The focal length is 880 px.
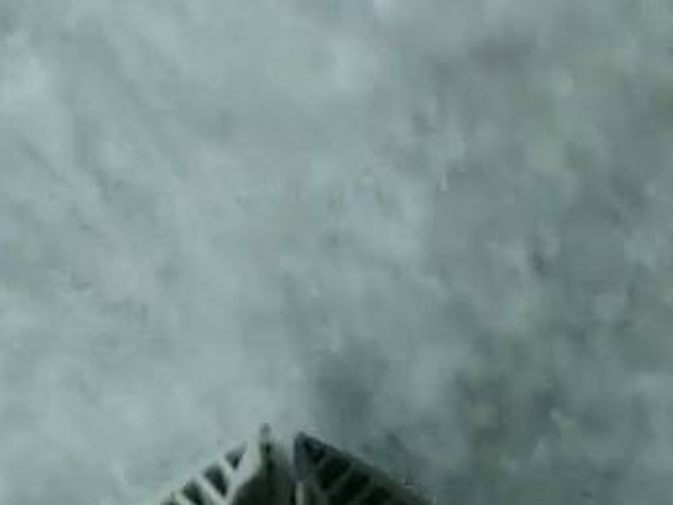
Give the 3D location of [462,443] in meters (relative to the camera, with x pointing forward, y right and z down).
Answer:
(0.147, 0.021, 0.032)

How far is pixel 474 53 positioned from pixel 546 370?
0.207 feet

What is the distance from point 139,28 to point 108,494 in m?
0.087

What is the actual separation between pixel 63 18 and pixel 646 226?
116 millimetres

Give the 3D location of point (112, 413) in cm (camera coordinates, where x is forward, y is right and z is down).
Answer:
(14.9, -3.8, 2.7)

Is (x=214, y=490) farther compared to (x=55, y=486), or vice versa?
(x=55, y=486)

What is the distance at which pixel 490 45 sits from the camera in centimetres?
17.3

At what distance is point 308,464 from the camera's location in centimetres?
12.1

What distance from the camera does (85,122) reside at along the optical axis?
168mm

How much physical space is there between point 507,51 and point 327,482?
0.094 m

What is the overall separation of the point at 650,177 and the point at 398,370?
0.198 ft

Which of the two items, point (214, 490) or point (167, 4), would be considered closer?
point (214, 490)

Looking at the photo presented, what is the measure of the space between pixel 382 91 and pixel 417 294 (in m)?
0.041

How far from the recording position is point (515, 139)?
0.167 metres

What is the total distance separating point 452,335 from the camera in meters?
0.154

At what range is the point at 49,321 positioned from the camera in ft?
0.507

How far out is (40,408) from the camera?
5.87 inches

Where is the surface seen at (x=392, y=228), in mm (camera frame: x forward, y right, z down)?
(160, 10, -4)

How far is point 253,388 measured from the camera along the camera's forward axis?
0.150 m

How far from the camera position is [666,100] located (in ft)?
0.557

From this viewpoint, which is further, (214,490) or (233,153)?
(233,153)
